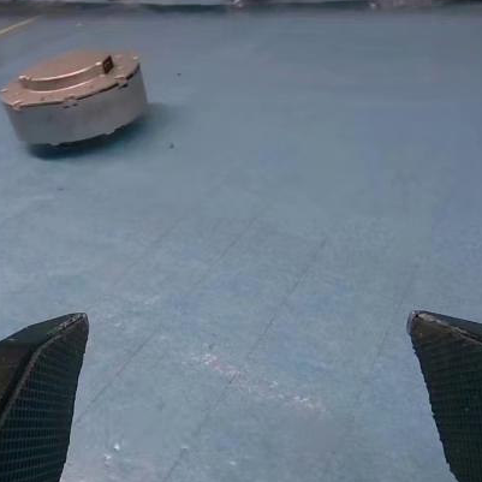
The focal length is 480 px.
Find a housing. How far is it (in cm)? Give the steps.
Pixel: (72, 96)
Edge pixels: (7, 112), (144, 81)
Span in the image = √((144 − 7)² + (112 − 81)²) = 140 px
True span ≈ 9.9 cm
Depth = focal length × true span / span in the image = 480 × 9.9 / 140 = 33.9 cm
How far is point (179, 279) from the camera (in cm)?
22.5
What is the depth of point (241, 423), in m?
0.161
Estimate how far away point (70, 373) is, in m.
0.090
